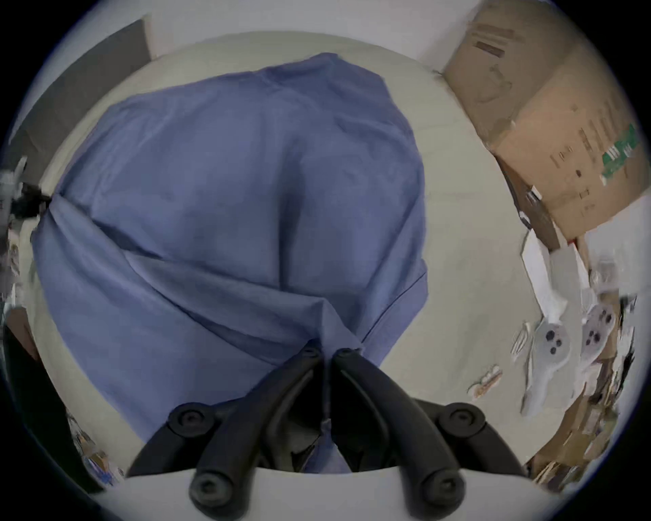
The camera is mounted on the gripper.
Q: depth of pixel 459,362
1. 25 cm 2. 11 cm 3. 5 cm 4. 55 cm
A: 2
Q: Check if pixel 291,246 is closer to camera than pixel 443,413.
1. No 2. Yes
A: 1
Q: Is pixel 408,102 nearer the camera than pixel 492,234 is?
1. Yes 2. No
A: 2
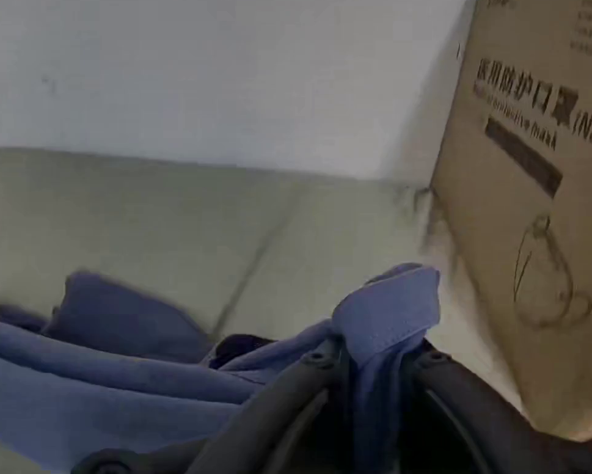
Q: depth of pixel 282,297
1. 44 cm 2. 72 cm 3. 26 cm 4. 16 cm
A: 1
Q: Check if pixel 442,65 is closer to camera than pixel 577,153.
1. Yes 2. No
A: 2
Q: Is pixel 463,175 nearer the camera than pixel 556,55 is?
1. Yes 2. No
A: 2
